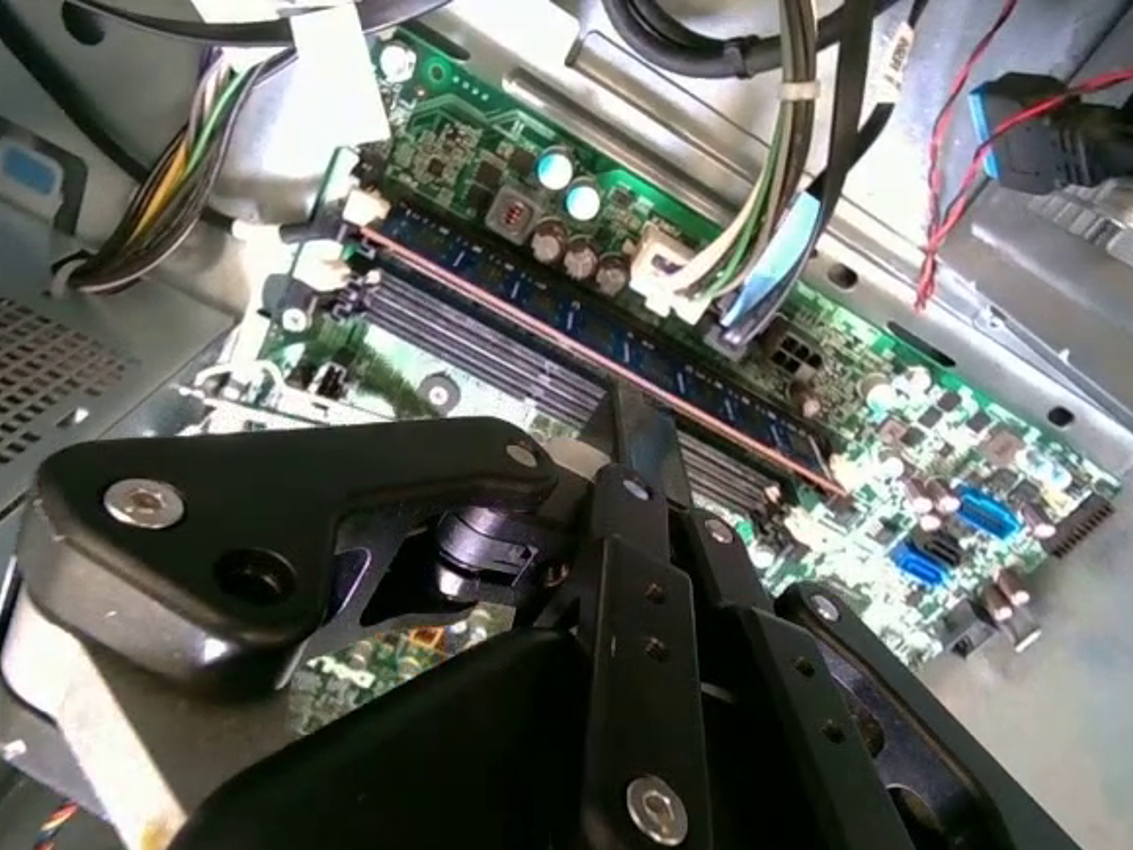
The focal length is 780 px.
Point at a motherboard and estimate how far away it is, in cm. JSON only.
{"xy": [499, 243], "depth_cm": 19.7}
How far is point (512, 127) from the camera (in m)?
0.186
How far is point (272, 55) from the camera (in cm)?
16.8
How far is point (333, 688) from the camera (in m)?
0.287
